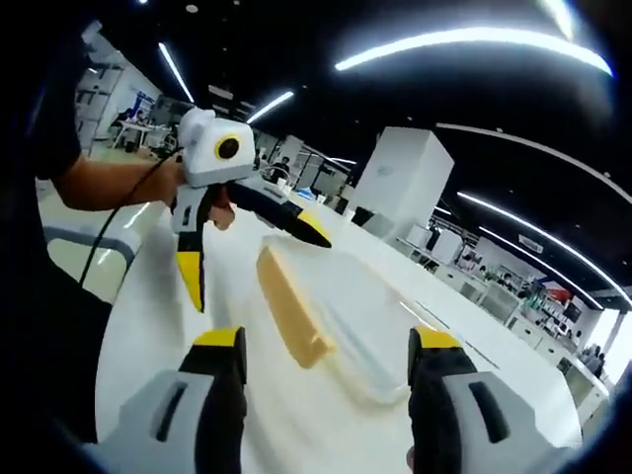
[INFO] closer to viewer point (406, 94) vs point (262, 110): point (406, 94)
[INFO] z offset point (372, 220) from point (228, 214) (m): 1.8
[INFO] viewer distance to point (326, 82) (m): 2.9
